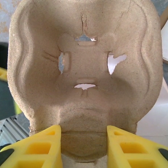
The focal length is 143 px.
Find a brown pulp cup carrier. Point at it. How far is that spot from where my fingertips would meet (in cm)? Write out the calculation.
Where the fingertips would meet: pixel (85, 132), depth ~ 9.3 cm
Brown pulp cup carrier: pixel (84, 62), depth ~ 13.3 cm
Ahead = object depth - fingertip depth = 13.3 - 9.3 = 4.0 cm
Right of the fingertips ~ -0.2 cm
Down from the fingertips ~ -5.1 cm
Total distance = sqrt(ahead**2 + right**2 + down**2) = sqrt(4.0**2 + (-0.2)**2 + (-5.1)**2) = 6.5 cm
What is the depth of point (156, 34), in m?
0.093
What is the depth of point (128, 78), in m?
0.103
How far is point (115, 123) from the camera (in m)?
0.095
